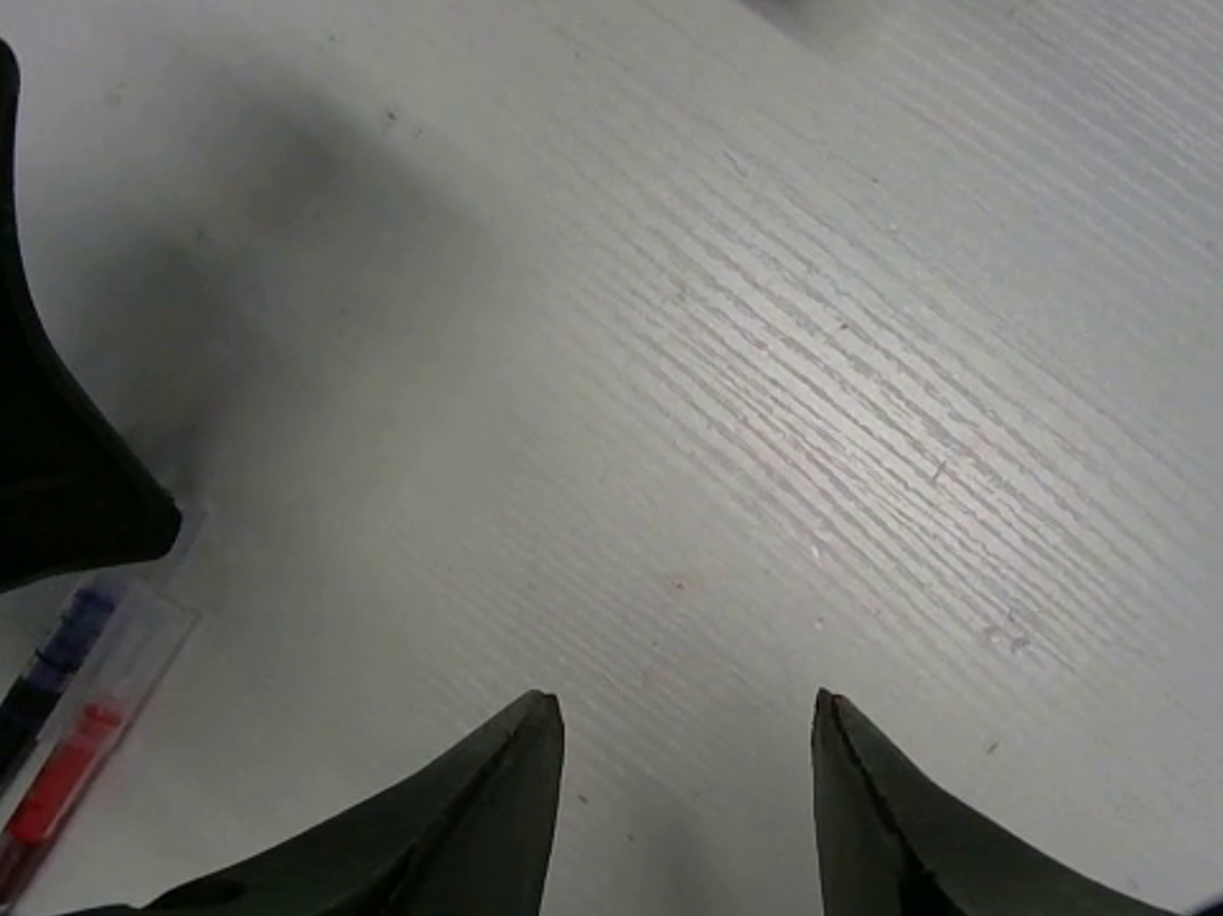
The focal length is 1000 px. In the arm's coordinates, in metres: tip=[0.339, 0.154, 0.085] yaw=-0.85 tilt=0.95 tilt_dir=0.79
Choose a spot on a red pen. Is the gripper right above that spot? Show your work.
Red pen: pixel (62, 759)
Where the gripper would land: (732, 701)
Offset right in the image ~ -0.157 m
Offset up in the image ~ -0.015 m
Image right, in the arm's axes = (cos(yaw), sin(yaw)) = (cos(-0.85), sin(-0.85)) = (0.660, -0.751)
Image up, in the arm's axes = (-sin(yaw), cos(yaw)) = (0.751, 0.660)
Move = offset right * image right + offset up * image up = -0.157 * (0.660, -0.751) + (-0.015) * (0.751, 0.660) = (-0.115, 0.108) m
Goal = tip + move = (0.339, 0.154) + (-0.115, 0.108) = (0.224, 0.262) m
Length of the move = sqrt((-0.115)**2 + 0.108**2) = 0.158 m
Lined up (within 0.02 m)? 0.158 >= 0.02, so no
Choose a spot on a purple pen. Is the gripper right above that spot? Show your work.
Purple pen: pixel (69, 627)
Where the gripper would land: (732, 701)
Offset right in the image ~ -0.156 m
Offset up in the image ~ 0.016 m
Image right, in the arm's axes = (cos(yaw), sin(yaw)) = (cos(-0.85), sin(-0.85)) = (0.660, -0.751)
Image up, in the arm's axes = (-sin(yaw), cos(yaw)) = (0.751, 0.660)
Move = offset right * image right + offset up * image up = -0.156 * (0.660, -0.751) + 0.016 * (0.751, 0.660) = (-0.091, 0.128) m
Goal = tip + move = (0.339, 0.154) + (-0.091, 0.128) = (0.248, 0.282) m
Length of the move = sqrt((-0.091)**2 + 0.128**2) = 0.157 m
Lined up (within 0.02 m)? 0.157 >= 0.02, so no
